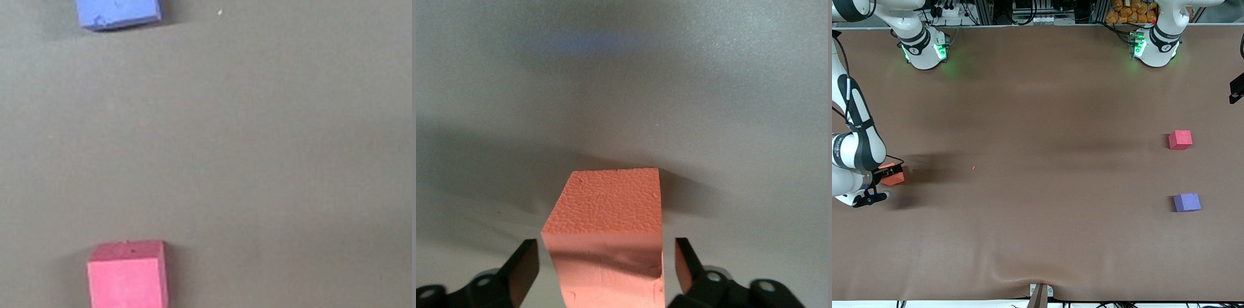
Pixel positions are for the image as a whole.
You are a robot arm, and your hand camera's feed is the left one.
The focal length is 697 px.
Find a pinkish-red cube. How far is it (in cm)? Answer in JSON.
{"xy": [126, 290], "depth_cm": 58.4}
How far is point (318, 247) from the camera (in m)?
0.629
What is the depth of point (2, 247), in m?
0.640
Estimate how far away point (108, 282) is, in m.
0.584
